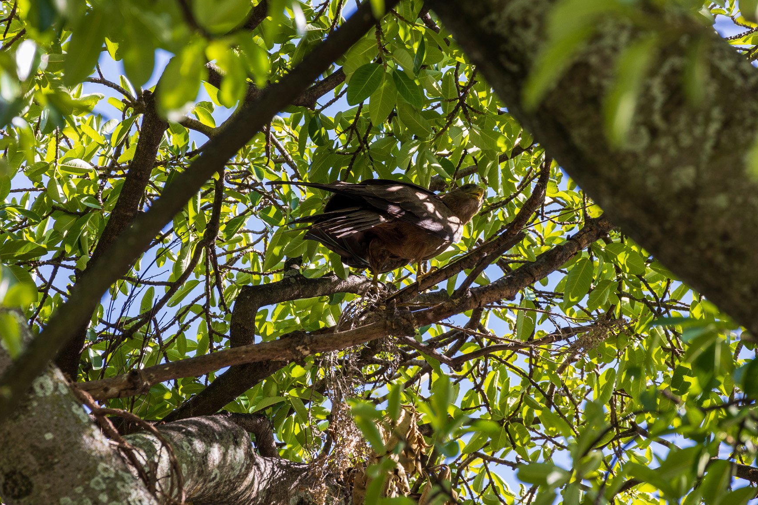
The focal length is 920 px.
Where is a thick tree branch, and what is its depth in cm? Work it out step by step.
Position in the image: (360, 333)
Opposite edges: (96, 398), (609, 228)
Span in pixels = sqrt((609 - 96)^2 + (398 - 228)^2) = 540 px
Real span ≈ 74.5 cm
Depth = focal length * real span / span in pixels = 920 * 74.5 / 540 = 126.9 cm
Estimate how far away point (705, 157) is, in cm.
68.1
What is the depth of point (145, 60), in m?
0.67
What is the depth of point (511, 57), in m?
0.71
